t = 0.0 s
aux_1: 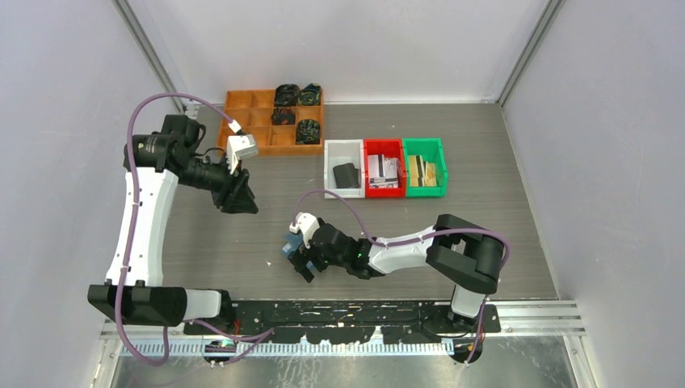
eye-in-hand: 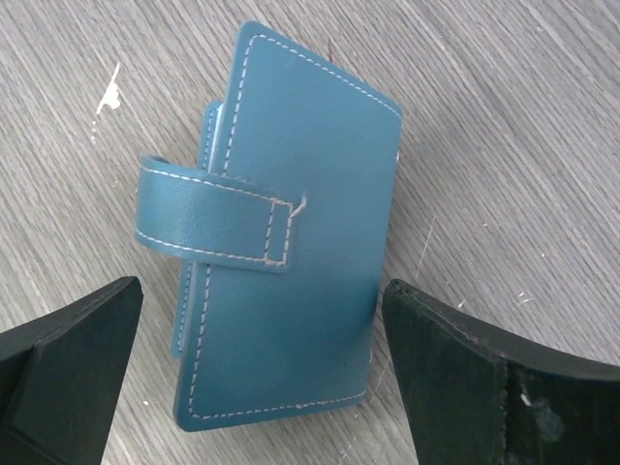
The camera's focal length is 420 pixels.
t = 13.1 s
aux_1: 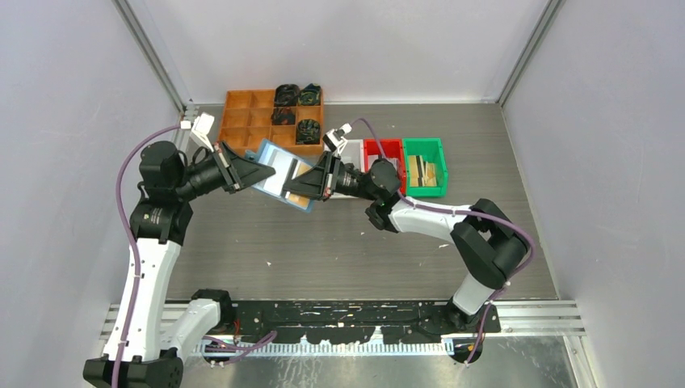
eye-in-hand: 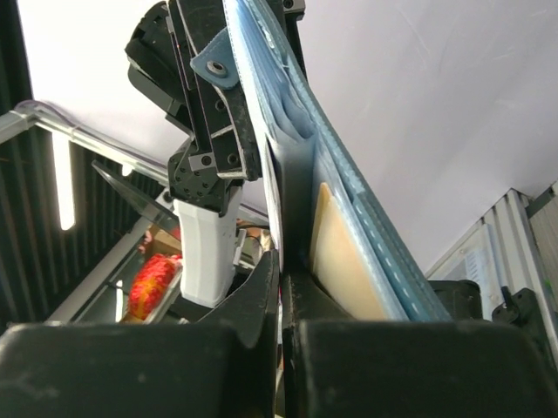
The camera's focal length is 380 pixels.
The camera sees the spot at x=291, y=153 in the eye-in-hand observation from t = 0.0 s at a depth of 11.5 cm.
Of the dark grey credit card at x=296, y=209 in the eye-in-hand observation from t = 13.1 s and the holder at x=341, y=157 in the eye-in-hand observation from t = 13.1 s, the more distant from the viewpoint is the dark grey credit card.
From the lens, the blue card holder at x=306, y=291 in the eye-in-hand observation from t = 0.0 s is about 12.0 cm away.
